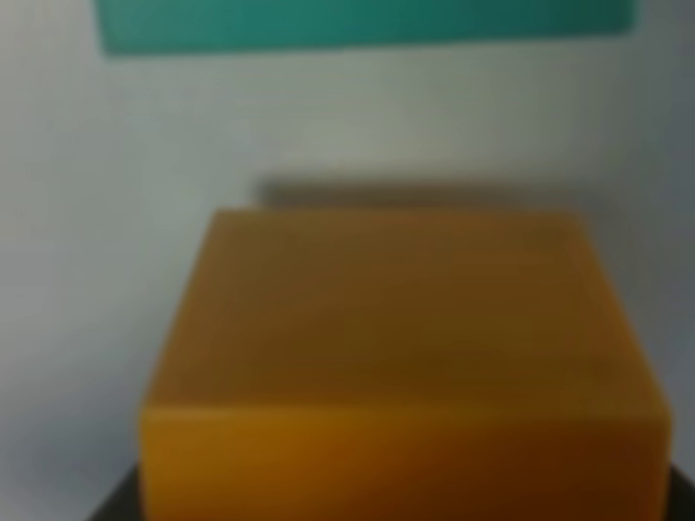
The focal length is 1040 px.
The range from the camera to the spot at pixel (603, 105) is 0.139 m.
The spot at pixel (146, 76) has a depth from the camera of 0.135 m.
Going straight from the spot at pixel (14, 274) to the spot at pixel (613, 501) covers 0.093 m.
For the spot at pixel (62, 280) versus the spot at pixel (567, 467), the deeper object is the spot at pixel (62, 280).
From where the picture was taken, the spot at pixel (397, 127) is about 0.139 m away.
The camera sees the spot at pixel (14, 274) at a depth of 0.149 m.
